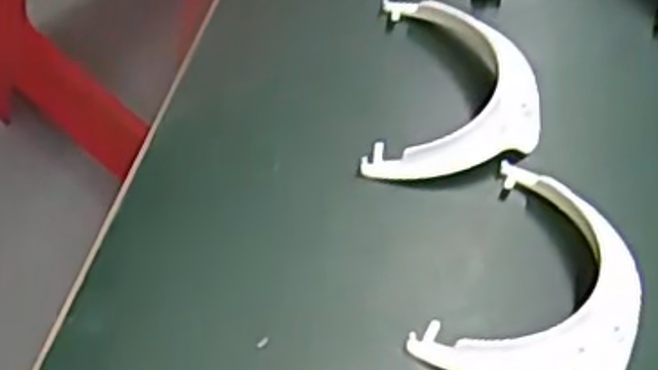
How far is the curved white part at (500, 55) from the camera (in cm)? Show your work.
Endpoints: (433, 0), (433, 179)
Actual size ≈ 5.4 cm
Size in pixels = 179 − 0 = 179 px
Focal length ≈ 1070 px
Distance from the camera = focal length × actual size ÷ size in pixels = 1070 × 5.4 ÷ 179 = 32.3 cm
